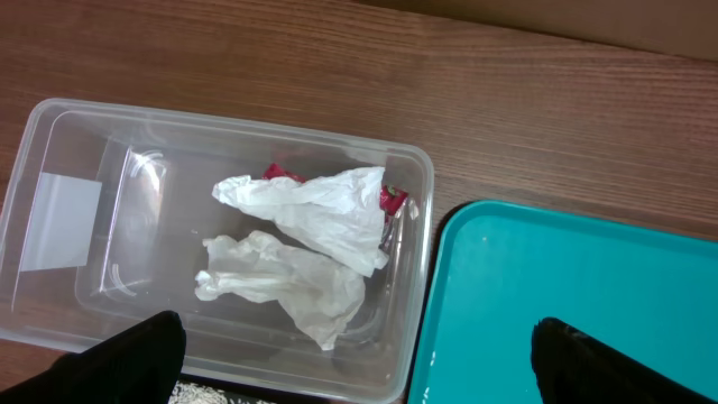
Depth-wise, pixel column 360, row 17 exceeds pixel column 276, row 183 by 60 millimetres.
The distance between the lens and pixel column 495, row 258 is 355 millimetres.
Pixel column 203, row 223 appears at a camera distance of 371 millimetres.
